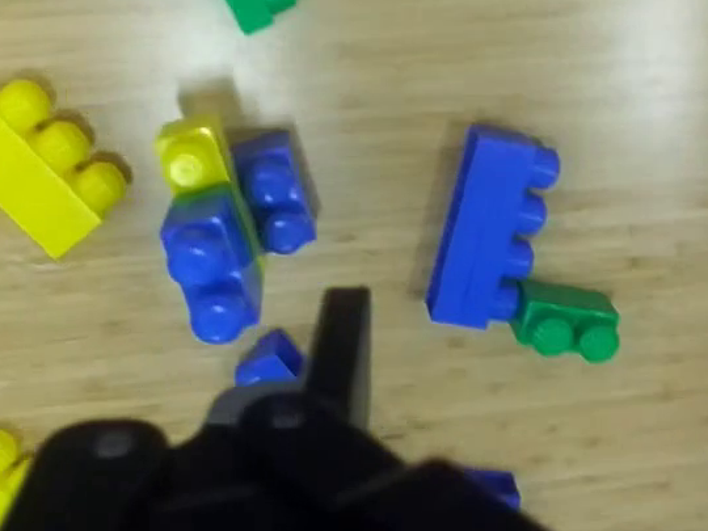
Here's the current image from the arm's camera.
Would the centre of the photo get closer to the long blue plastic brick at (475, 227) if the long blue plastic brick at (475, 227) were nudged slightly leftward?
Answer: yes
Which side edge of the image is the small studded green plastic brick at (567, 323) not close to, right or left?
Answer: left
